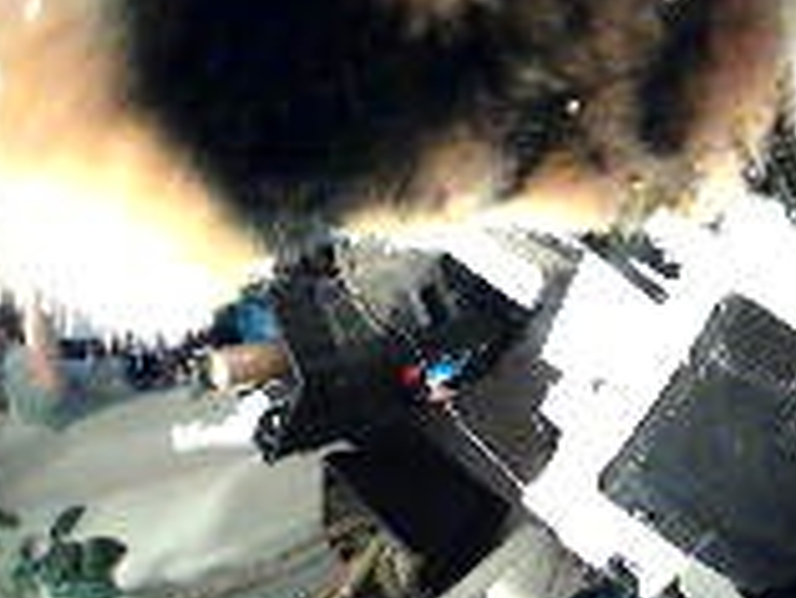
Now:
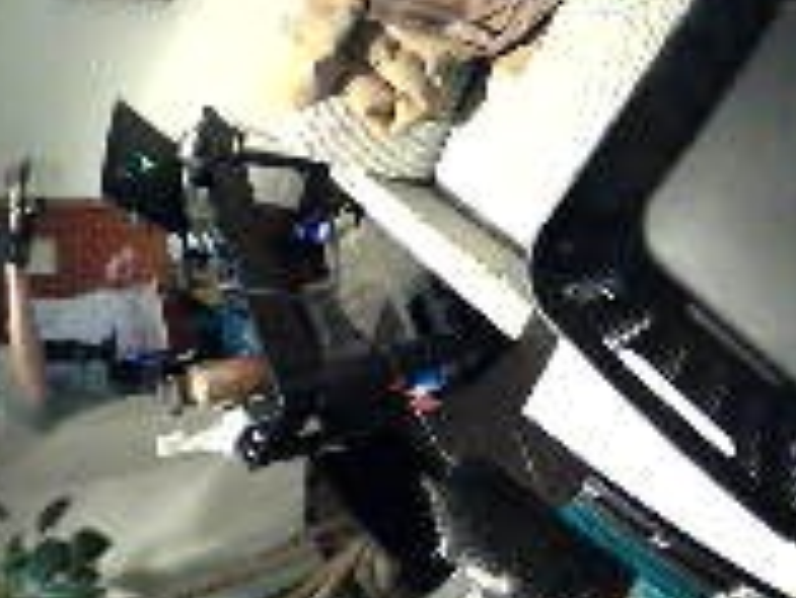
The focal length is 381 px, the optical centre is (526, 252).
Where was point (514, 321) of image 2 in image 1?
[529, 292]
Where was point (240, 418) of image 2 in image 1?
[259, 401]
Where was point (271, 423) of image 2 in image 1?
[291, 405]
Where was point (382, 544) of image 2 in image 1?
[402, 542]
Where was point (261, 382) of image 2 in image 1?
[280, 367]
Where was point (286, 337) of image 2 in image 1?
[305, 321]
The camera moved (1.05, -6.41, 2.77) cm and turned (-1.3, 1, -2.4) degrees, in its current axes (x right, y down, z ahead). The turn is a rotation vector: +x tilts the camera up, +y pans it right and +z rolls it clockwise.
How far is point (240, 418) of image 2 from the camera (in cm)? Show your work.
In image 1: (259, 401)
Lens distortion: too large to triangulate
Depth by eye ≈ 56.8 cm
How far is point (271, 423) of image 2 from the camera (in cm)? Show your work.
In image 1: (291, 405)
Lens distortion: too large to triangulate
Depth by eye ≈ 61.3 cm
